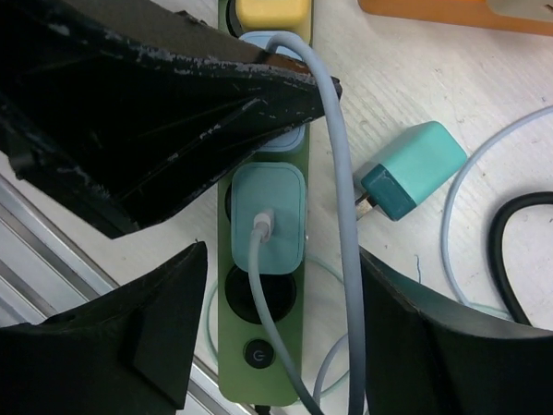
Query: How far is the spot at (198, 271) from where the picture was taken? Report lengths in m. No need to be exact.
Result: 0.13 meters
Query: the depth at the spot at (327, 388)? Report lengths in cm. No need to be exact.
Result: 23 centimeters
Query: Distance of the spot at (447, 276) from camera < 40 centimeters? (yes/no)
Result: Yes
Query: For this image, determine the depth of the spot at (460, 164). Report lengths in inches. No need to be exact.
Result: 6 inches
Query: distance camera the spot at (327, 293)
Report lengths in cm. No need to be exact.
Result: 22 centimeters
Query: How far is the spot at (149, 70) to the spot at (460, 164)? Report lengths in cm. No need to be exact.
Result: 14 centimeters
